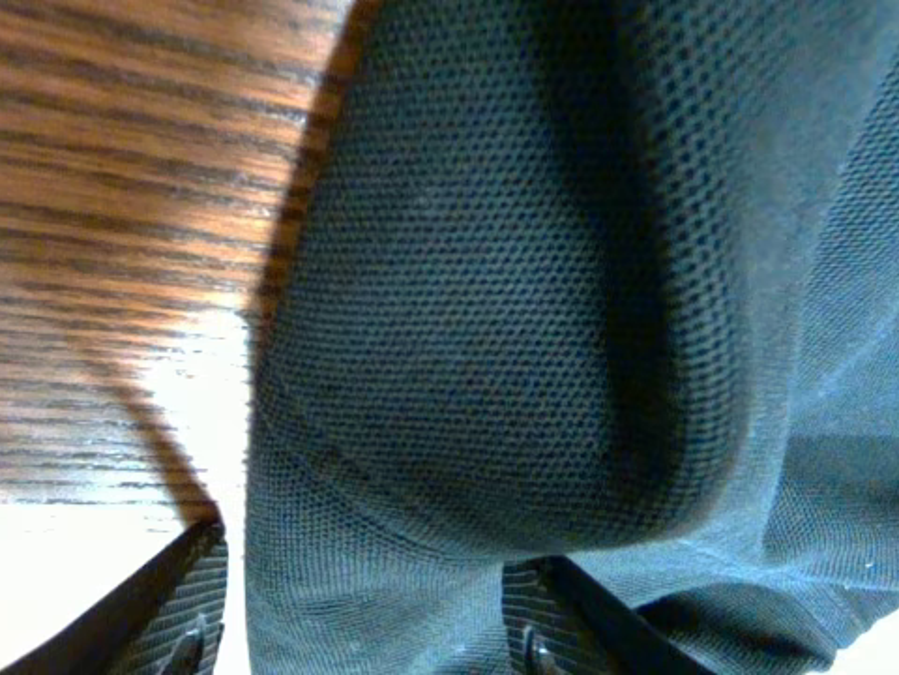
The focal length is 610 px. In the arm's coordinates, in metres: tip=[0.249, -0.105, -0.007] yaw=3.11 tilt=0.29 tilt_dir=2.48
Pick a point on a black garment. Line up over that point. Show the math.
Black garment: at (615, 359)
Going straight down, the gripper lands at: (362, 554)
Gap right in the picture ≈ 0.025 m
Gap up in the picture ≈ 0.044 m
Picture right, in the arm's axes = (cos(yaw), sin(yaw)) = (cos(3.11), sin(3.11)) = (-1.000, 0.032)
Picture up, in the arm's axes = (-sin(yaw), cos(yaw)) = (-0.032, -1.000)
Move = gap right × picture right + gap up × picture up = 0.025 × (-1.000, 0.032) + 0.044 × (-0.032, -1.000) = (-0.026, -0.043) m
Target = tip + move = (0.249, -0.105) + (-0.026, -0.043) = (0.223, -0.148) m
Distance to move = √((-0.026)² + (-0.043)²) = 0.050 m
Already lined up (within 0.02 m)? 0.050 ≥ 0.02, so no
